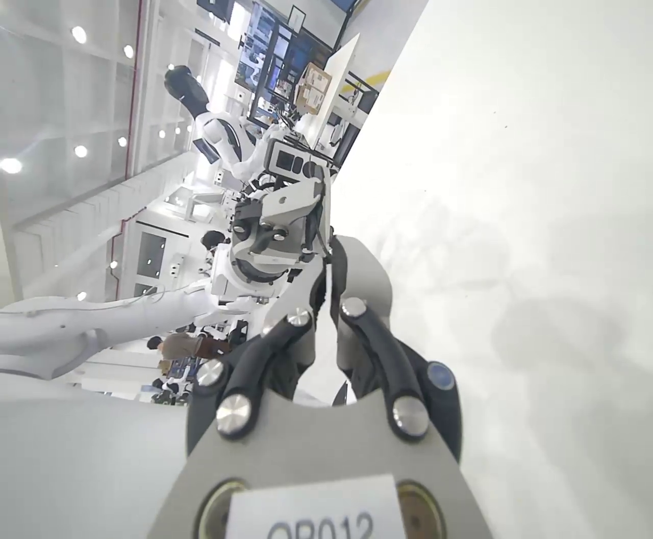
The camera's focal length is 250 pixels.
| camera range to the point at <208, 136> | 138.4 centimetres. |
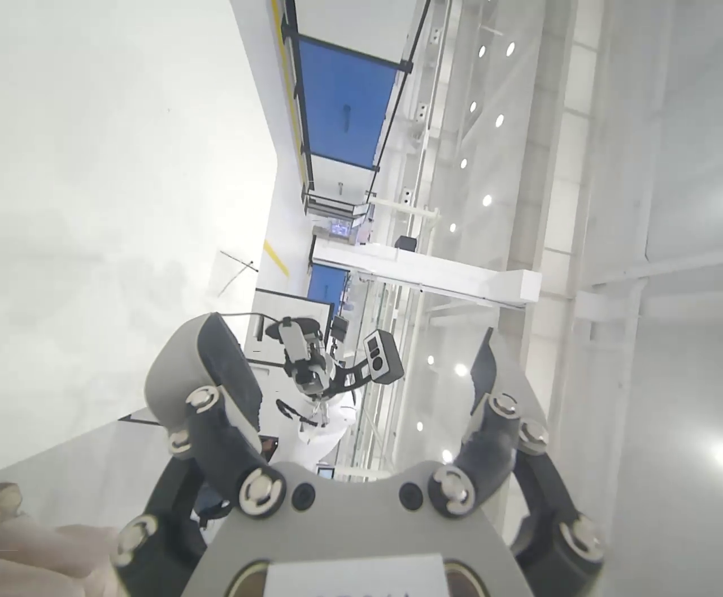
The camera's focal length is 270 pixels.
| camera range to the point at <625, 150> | 328.6 centimetres. |
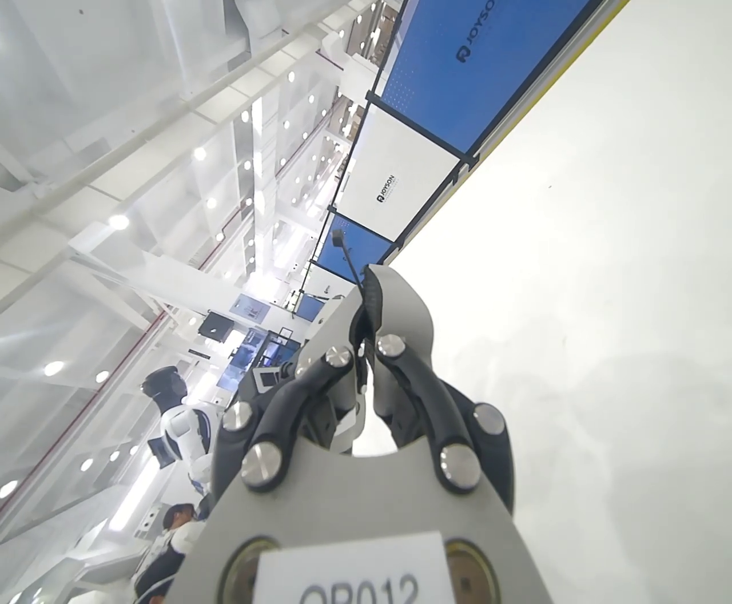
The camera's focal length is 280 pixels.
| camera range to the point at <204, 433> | 135.6 centimetres. |
